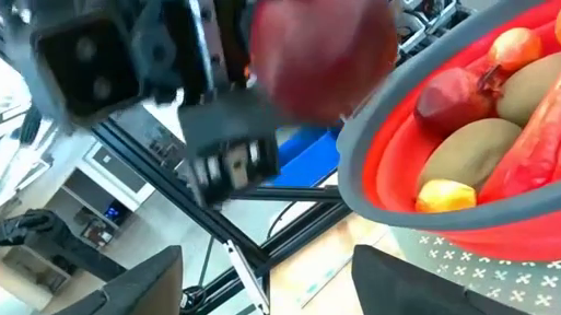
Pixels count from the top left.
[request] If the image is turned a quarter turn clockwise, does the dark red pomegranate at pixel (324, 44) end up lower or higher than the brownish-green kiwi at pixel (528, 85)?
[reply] higher
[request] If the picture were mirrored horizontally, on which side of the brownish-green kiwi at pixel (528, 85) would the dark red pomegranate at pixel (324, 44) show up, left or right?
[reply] right
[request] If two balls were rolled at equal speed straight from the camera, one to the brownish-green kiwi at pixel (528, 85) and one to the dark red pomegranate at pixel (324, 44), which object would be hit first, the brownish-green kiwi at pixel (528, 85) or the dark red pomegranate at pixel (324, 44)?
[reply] the dark red pomegranate
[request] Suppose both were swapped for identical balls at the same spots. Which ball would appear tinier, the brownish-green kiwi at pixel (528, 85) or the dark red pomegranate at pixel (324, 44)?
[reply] the brownish-green kiwi
